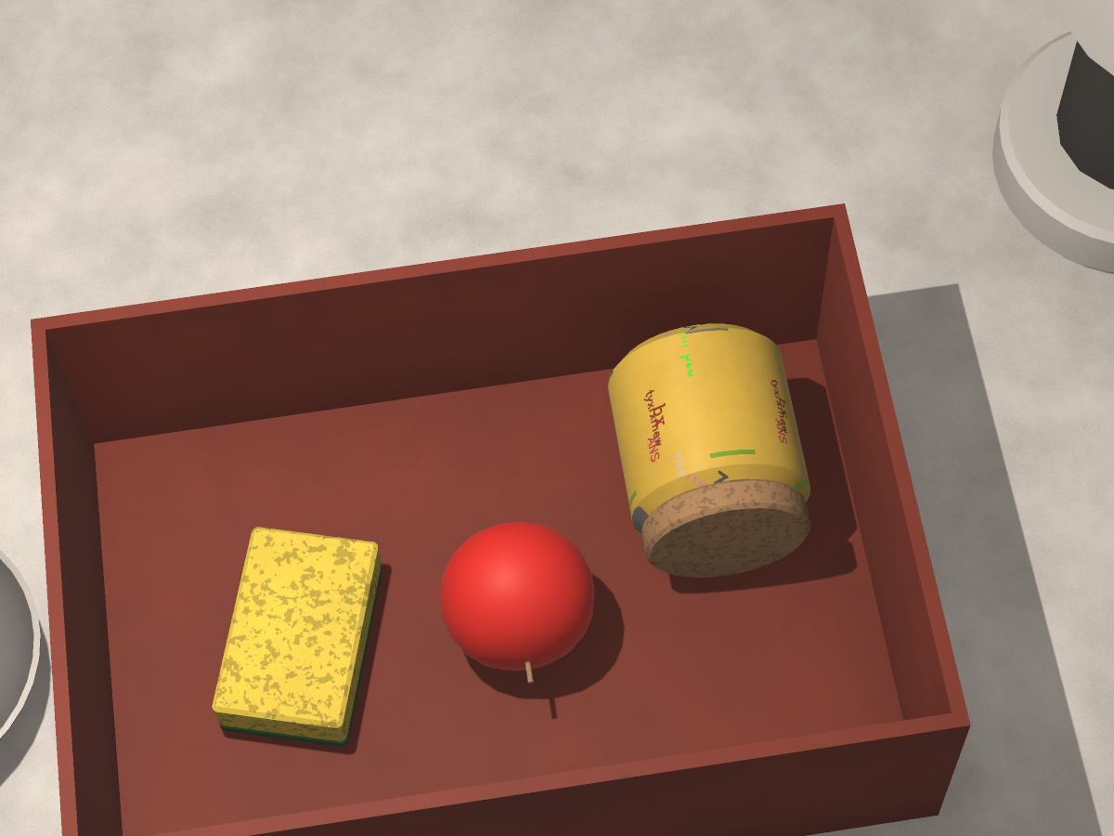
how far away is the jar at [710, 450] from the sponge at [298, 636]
Roughly 21.1 cm.

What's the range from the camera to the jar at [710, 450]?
I'd estimate 113.1 cm.

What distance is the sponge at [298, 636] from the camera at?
Depth: 115.6 cm.

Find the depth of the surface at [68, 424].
Somewhere near 115.9 cm.

